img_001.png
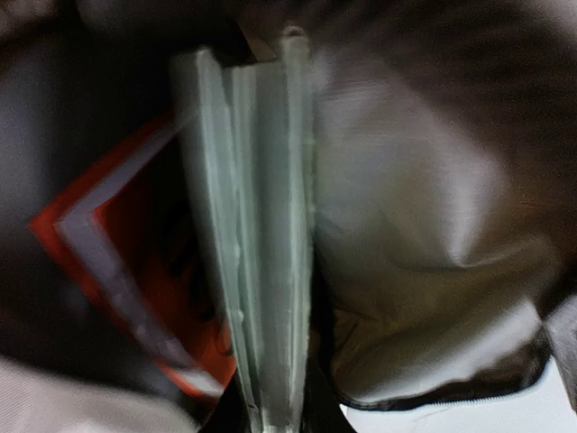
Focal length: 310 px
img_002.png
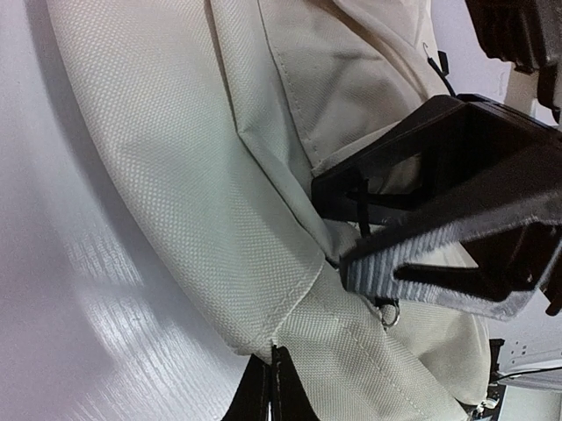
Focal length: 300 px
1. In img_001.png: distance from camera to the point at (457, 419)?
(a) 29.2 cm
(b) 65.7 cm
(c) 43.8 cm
(c)
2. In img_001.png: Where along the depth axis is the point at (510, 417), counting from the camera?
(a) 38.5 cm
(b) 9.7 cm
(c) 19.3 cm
(a)
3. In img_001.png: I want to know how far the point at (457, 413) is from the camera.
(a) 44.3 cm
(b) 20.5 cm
(a)
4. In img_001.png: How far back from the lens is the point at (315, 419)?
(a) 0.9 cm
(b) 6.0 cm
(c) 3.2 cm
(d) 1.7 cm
(b)
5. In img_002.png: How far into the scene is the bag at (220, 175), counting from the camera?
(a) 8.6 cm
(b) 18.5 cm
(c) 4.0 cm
(a)
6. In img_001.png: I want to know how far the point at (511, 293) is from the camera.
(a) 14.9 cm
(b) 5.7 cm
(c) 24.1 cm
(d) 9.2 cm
(d)
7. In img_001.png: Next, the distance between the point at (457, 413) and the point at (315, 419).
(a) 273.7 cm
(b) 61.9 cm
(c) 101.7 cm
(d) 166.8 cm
(b)
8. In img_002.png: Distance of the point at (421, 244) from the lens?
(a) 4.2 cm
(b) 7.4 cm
(b)
